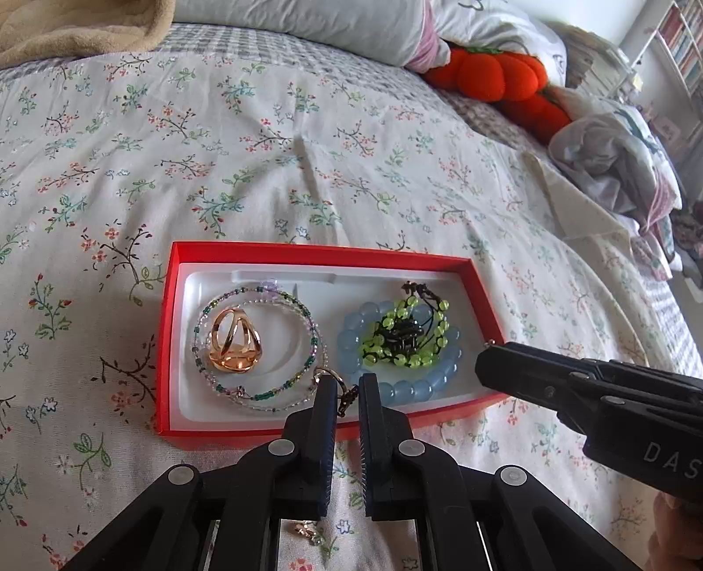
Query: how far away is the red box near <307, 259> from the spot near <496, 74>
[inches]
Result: Just about 29.8 inches.
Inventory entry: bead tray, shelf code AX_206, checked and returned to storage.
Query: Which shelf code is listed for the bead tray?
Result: The bead tray's shelf code is AX_206.
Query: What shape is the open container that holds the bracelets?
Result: A rectangle
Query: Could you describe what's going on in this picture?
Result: A black gripper reaches over a bed covered with a floral sheet, where an open red box with a white inside holds beaded bracelets and a gold-coloured piece. Pillows, a bright orange-red soft object and some bundled fabric sit further back, with shelves of books at the upper right.
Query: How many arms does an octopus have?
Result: An octopus has eight arms.
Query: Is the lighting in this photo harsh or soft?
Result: The lighting is soft and looks like daylight, with the bed fairly evenly lit.
